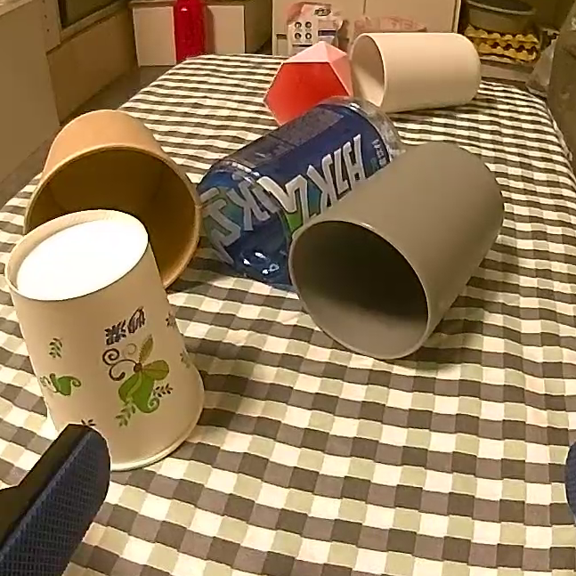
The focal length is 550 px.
Question: A speaker who always confuses left and right asks for 'the left one' of the white cup at pixel 115,368 and the grey cup at pixel 367,299 in this picture. Which do they actually want, the white cup at pixel 115,368 or the grey cup at pixel 367,299?
Answer: the grey cup

Question: Scanning the photo bottom row first and moving up, which gets encountered later, the white cup at pixel 115,368 or the brown paper cup at pixel 125,166?
Answer: the brown paper cup

Question: Ranking the objects by how close they appear to the image's bottom edge, closest first, does the white cup at pixel 115,368 rank above the brown paper cup at pixel 125,166?
Answer: yes

Question: Should a gripper that must stay clear of the brown paper cup at pixel 125,166 avoid moving right from the grey cup at pixel 367,299, as seen by the camera?
Answer: no

